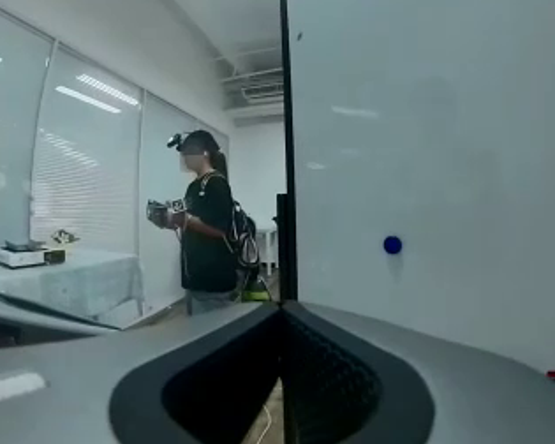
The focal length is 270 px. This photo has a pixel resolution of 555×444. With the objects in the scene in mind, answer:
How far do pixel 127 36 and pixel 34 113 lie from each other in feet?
4.275

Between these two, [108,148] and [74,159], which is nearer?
[74,159]

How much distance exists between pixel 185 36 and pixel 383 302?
384.2 cm

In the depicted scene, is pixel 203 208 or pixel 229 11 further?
pixel 229 11

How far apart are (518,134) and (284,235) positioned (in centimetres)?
46.0

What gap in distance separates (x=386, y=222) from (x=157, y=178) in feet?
9.336

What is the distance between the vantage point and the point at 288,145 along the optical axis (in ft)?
1.838

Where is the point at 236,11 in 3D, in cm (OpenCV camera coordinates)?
(-48.0, -238.0, 243.5)

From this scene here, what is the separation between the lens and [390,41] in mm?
395

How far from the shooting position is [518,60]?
27.1 cm

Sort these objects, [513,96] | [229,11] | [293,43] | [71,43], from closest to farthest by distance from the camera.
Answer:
[513,96] → [293,43] → [71,43] → [229,11]

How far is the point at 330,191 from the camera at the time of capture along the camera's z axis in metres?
0.505

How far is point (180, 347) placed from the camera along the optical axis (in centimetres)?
7.3

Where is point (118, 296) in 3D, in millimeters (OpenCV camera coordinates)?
(-1017, 513, 1596)

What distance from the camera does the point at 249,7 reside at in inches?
93.69

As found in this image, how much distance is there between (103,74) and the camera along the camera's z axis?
1.917 m

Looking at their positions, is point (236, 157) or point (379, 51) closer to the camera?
point (379, 51)

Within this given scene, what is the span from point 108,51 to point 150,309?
263.0 centimetres

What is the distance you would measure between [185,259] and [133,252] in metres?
1.473

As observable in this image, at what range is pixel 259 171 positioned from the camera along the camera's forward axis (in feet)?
14.300

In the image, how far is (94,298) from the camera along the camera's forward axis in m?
1.394

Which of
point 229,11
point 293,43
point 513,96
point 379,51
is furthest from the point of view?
point 229,11

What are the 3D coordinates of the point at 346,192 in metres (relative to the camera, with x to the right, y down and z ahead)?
(0.128, -0.052, 0.485)
